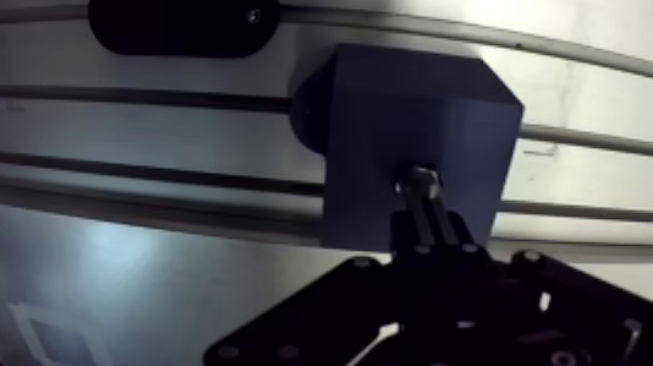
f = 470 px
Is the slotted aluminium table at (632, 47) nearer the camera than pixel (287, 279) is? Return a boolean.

true

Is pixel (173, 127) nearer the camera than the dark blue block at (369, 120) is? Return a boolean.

false

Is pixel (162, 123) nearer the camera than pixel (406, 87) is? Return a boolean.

false

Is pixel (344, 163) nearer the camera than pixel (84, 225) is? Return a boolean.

true

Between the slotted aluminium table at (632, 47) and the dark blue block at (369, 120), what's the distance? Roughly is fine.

7 inches or so.

